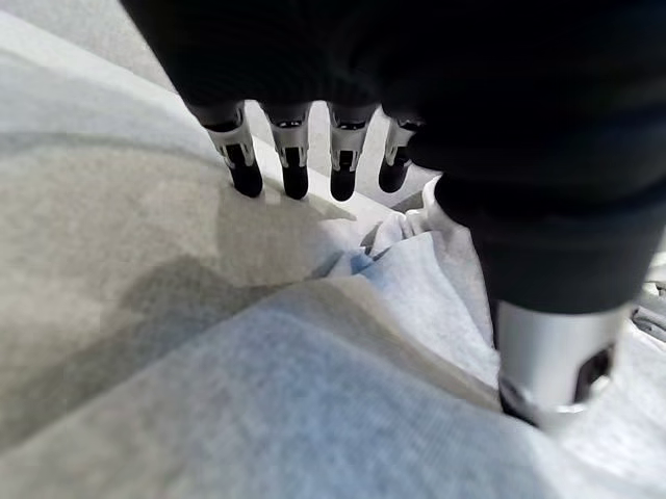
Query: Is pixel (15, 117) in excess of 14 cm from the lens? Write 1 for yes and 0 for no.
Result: 0
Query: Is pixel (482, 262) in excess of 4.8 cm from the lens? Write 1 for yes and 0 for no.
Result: 1
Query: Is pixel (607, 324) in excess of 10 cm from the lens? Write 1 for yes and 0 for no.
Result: 0
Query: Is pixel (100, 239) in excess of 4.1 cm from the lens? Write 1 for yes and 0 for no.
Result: 1
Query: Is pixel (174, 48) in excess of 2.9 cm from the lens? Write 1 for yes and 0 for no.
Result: 1
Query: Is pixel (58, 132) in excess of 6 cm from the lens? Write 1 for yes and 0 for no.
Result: 1
